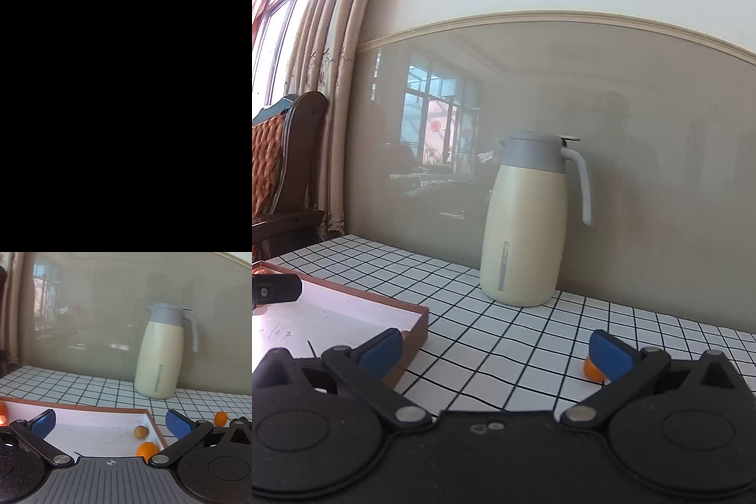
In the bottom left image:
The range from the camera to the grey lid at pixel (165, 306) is 415 mm.
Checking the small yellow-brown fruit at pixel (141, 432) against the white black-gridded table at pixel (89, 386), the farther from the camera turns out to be the white black-gridded table.
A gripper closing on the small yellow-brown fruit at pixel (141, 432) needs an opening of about 28 mm.
